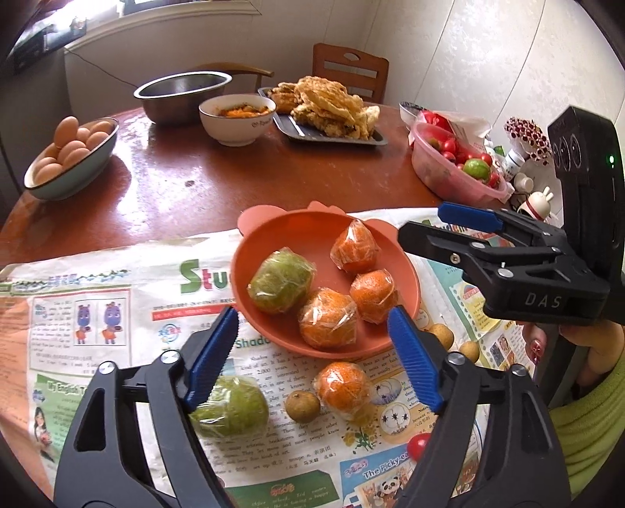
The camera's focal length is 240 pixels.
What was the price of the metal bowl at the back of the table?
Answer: The photo cannot show its price.
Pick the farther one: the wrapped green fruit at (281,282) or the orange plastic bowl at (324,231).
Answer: orange plastic bowl
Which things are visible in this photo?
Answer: The photo shows a table with newspaper, wrapped fruit, several bowls, eggs, a tray of food, a chair, a person's hand and black grippers with blue pads.
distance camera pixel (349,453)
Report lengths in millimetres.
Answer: 125
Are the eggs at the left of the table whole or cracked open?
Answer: The eggs appear to be whole.
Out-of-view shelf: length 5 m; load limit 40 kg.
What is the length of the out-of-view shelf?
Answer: Its length is 5 m.
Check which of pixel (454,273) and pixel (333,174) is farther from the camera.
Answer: pixel (333,174)
